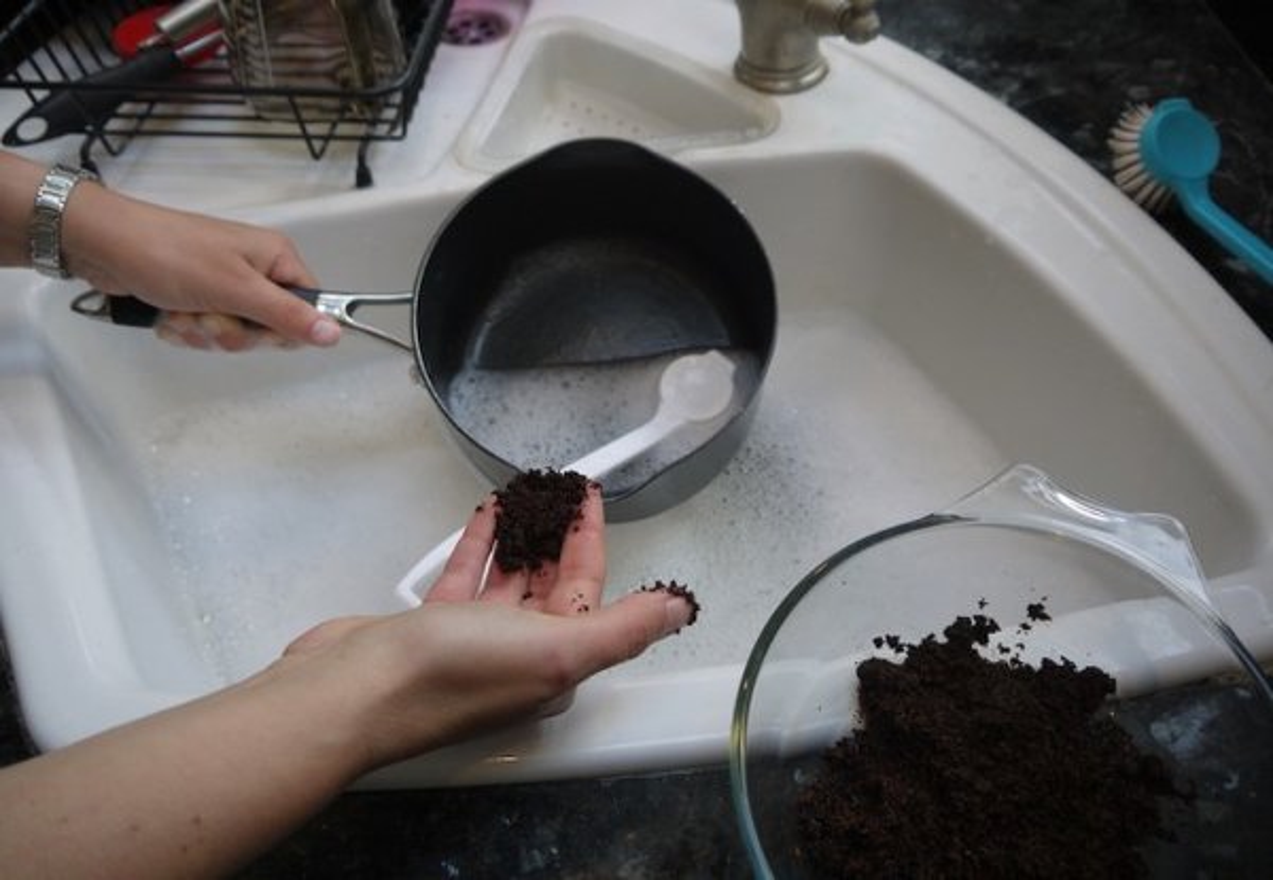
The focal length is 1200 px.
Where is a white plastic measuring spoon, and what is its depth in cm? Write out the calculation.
Pixel: (673, 410)
Endpoints: (397, 592), (733, 363)
Size in the image = √((733 - 397)² + (592 - 363)²) = 407 px
Actual size ≈ 20.6 cm
Distance = focal length · actual size / size in the image = 1200 · 20.6 / 407 = 60.7 cm
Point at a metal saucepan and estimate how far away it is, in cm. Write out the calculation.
Pixel: (576, 317)
Endpoints: (79, 310), (773, 310)
Size in the image = 773 - 79 = 694 px
Actual size ≈ 36.8 cm
Distance = focal length · actual size / size in the image = 1200 · 36.8 / 694 = 63.6 cm
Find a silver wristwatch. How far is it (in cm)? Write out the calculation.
Pixel: (51, 217)
Endpoints: (41, 272), (64, 166)
Size in the image = √((64 - 41)² + (272 - 166)²) = 108 px
Actual size ≈ 5.0 cm
Distance = focal length · actual size / size in the image = 1200 · 5.0 / 108 = 55.6 cm
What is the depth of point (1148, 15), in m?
0.72
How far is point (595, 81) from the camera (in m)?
0.73
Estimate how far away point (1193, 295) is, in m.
0.55
